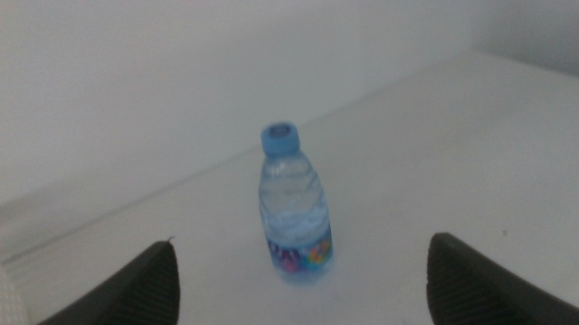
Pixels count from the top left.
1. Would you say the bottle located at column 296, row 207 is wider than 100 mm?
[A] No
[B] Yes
A
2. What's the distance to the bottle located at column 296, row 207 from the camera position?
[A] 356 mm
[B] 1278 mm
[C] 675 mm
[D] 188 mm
A
